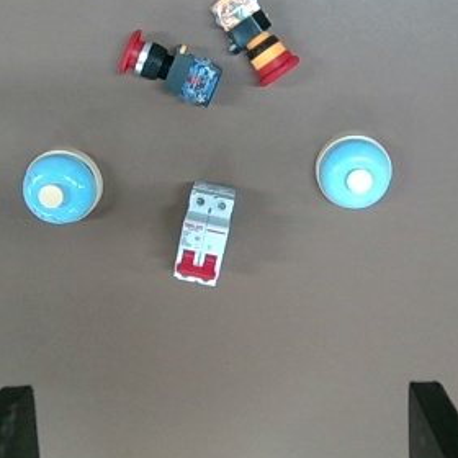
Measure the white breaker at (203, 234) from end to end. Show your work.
Physical size ≈ 8.0 cm
Edges: (194, 282), (214, 185)
Apparent size = sqrt((214 - 194)^2 + (282 - 185)^2) = 99 px
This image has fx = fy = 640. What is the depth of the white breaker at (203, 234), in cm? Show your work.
Distance = focal length * physical size / apparent size = 640 * 8.0 / 99 = 51.7 cm
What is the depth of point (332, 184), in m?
0.52
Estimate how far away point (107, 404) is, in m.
0.60
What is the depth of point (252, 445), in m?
0.61
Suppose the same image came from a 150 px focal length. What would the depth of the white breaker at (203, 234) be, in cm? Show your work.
Distance = focal length * physical size / apparent size = 150 * 8.0 / 99 = 12.1 cm
